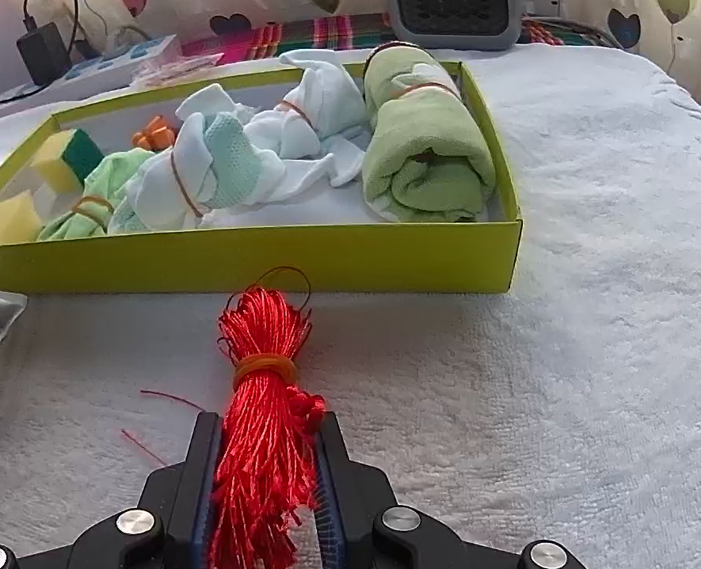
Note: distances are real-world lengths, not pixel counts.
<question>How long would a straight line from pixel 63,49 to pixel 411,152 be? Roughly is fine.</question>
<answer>My estimate is 0.49 meters.</answer>
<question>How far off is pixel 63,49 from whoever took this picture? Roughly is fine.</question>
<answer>It's roughly 0.44 meters from the lens.</answer>
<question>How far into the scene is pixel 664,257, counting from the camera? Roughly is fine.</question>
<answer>Somewhere near 0.18 meters.</answer>
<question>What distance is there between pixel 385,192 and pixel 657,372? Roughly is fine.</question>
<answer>About 0.12 meters apart.</answer>
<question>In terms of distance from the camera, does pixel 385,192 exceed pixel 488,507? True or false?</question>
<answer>true</answer>
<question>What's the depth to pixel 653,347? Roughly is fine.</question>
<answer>The depth is 0.15 meters.</answer>
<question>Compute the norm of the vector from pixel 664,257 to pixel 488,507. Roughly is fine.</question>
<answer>Close to 0.14 meters.</answer>
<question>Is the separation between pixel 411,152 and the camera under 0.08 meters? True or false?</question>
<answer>false</answer>
